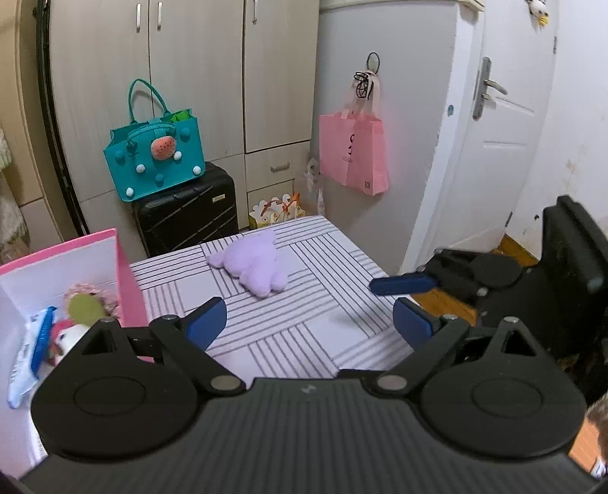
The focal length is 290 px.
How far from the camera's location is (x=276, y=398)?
51 millimetres

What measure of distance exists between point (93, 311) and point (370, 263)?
0.37 meters

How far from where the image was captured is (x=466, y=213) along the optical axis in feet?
3.43

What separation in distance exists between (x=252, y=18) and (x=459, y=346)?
1.11 meters

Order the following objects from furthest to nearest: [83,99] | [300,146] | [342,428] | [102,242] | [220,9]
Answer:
[300,146]
[220,9]
[83,99]
[102,242]
[342,428]

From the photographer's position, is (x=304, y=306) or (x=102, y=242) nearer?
(x=102, y=242)

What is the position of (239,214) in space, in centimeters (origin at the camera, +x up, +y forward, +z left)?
(9.3, 125.2, 29.8)

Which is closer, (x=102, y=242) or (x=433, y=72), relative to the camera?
(x=102, y=242)

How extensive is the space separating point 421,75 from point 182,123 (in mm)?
710

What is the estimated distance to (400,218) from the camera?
95.8cm

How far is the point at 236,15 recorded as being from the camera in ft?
2.45

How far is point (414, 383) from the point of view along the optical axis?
56 mm

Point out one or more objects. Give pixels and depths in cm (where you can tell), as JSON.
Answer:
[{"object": "striped table", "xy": [304, 334], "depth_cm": 30.4}, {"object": "purple plush toy", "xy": [253, 266], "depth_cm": 34.4}, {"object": "pink tote", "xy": [353, 152], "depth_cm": 96.3}, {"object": "black suitcase", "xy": [186, 213], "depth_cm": 82.6}, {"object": "pink box", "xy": [127, 289]}, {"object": "white door", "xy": [494, 133], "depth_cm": 84.8}]

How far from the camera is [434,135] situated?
2.400ft

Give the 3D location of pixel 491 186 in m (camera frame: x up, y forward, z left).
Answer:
(0.216, 1.036, -0.810)

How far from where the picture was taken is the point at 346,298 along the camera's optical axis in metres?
0.35

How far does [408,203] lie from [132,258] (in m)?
1.07

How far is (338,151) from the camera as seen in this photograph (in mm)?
1020
